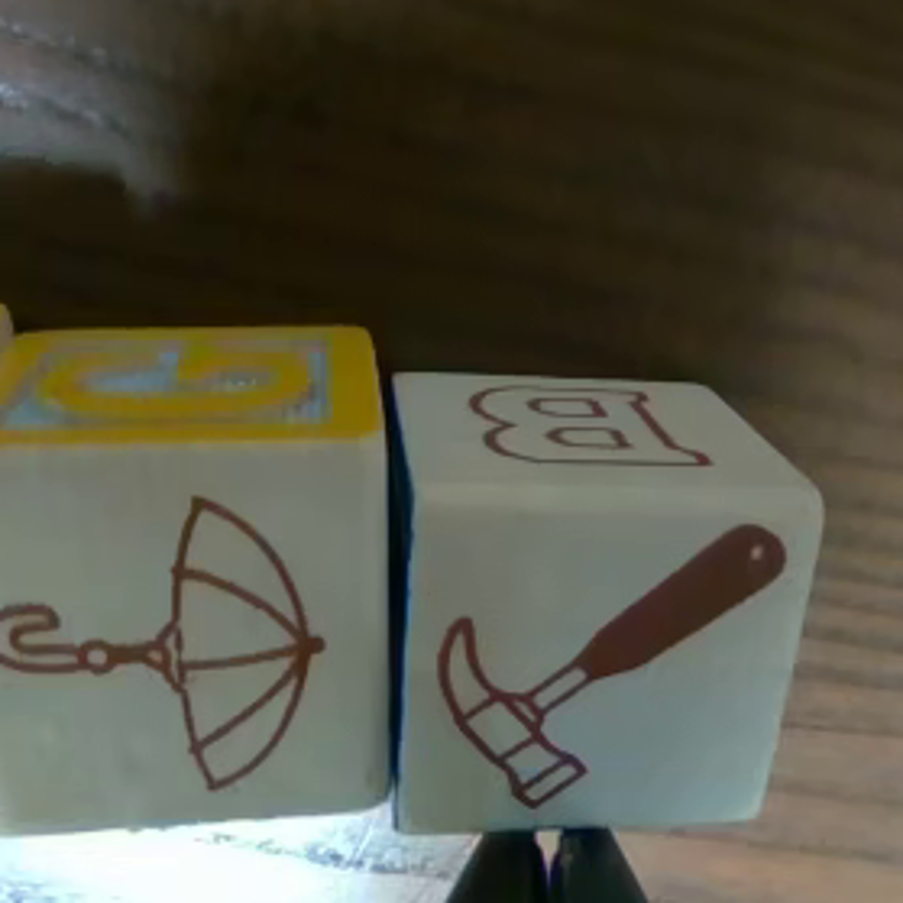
(1) Which sideways nudge to the umbrella block seen at [147, 470] is the risky one with the hammer block seen at [610, 516] nearby, left or right from the camera's view?
Solution: right
(2) Suppose a robot labels objects in order along a horizontal pass, and the hammer block seen at [610, 516] gets a later label than the umbrella block seen at [147, 470]. Did it start at the right or left?
Solution: left
